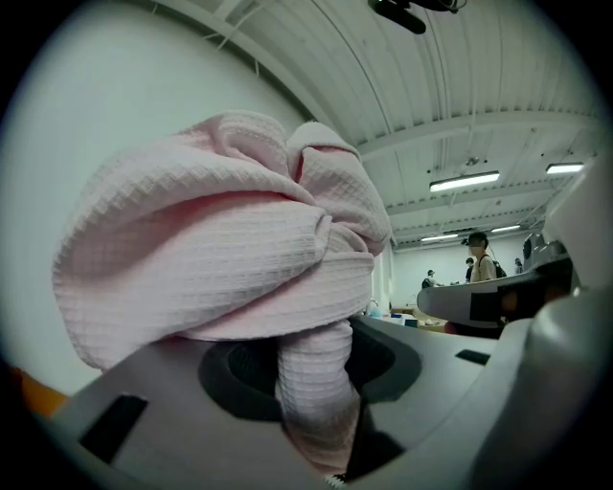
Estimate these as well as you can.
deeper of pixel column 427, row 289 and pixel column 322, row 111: pixel column 322, row 111
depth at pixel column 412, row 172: 184 centimetres
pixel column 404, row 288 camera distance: 397 centimetres
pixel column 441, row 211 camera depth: 269 centimetres
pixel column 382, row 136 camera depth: 137 centimetres
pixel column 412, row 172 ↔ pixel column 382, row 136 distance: 90 centimetres
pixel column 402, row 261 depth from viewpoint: 420 centimetres
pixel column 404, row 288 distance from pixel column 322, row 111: 492 centimetres
